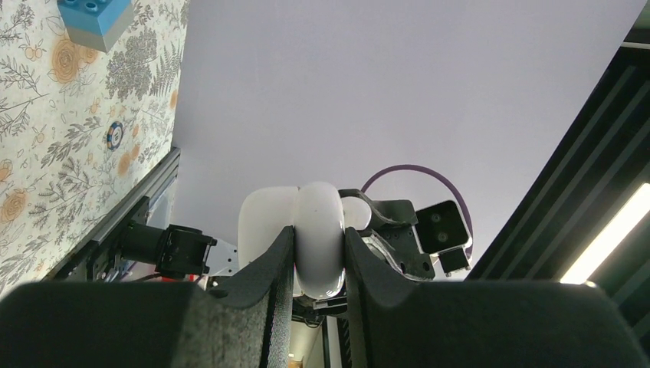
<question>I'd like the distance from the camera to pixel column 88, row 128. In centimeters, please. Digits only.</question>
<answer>37.8</answer>
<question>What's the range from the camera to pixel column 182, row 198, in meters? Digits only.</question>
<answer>0.886</answer>
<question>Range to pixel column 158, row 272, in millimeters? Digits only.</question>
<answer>543</answer>
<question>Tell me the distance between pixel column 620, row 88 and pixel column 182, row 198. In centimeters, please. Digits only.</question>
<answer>234.0</answer>
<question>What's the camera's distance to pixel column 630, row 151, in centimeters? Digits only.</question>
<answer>177.2</answer>
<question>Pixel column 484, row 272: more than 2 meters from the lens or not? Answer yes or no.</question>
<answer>Yes.</answer>
